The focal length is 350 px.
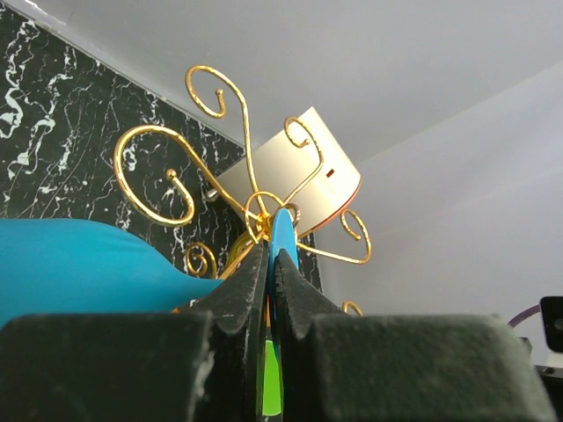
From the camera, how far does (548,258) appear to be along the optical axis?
616 millimetres

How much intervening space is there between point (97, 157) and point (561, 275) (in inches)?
31.75

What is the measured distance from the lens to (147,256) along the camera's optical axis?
0.574ft

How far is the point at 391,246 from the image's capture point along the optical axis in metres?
0.840

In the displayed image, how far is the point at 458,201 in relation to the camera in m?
0.763

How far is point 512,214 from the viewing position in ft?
2.229

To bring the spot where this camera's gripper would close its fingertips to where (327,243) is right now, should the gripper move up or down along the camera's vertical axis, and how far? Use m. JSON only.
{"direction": "down", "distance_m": 0.067}

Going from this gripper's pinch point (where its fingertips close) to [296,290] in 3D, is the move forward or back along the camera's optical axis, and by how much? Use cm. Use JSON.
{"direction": "back", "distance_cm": 5.2}

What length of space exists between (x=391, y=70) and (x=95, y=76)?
0.584m

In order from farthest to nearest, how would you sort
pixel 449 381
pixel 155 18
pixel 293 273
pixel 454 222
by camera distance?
1. pixel 454 222
2. pixel 155 18
3. pixel 293 273
4. pixel 449 381

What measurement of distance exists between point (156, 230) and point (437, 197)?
2.048 feet

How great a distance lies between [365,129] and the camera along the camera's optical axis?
0.886 m

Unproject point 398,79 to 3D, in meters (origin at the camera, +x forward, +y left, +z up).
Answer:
(0.759, -0.272, 0.297)

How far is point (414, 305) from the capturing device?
2.481 feet

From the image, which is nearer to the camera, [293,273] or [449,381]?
[449,381]

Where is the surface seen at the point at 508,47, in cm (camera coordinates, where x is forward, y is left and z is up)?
(69.3, -47.4, 33.7)

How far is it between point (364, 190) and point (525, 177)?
37.2 cm

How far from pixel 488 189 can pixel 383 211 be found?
0.244 m

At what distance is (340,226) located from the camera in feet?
3.156

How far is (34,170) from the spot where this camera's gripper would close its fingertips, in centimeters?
44.9

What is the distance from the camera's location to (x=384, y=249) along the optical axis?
33.41 inches

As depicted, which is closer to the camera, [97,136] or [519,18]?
[97,136]

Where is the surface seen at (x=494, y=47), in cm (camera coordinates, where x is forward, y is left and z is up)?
(69.1, -44.6, 33.8)

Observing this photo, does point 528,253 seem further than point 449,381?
Yes

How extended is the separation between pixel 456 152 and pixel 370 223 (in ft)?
0.868

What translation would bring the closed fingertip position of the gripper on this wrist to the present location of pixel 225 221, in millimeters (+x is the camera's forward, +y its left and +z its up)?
(553, 99, 1)

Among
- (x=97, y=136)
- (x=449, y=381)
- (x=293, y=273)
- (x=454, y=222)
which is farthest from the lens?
(x=454, y=222)
